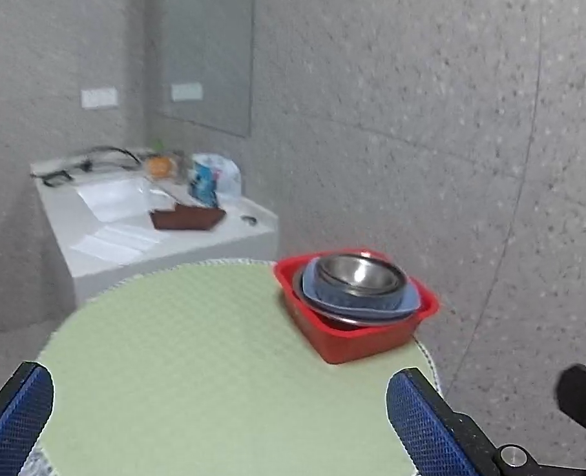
1. For point (207,317) and point (327,59), whose distance to the camera is larger?
point (327,59)
2. For point (431,103) and point (19,79), whose distance to the camera is larger?
point (19,79)
3. For point (245,207) and point (19,319), whose distance to the camera is larger?
point (19,319)
4. What's the distance to point (27,75) from the camera position, in m?
around 1.34 m
5. Can you measure point (19,79) to point (19,319), in m?
around 1.24 m
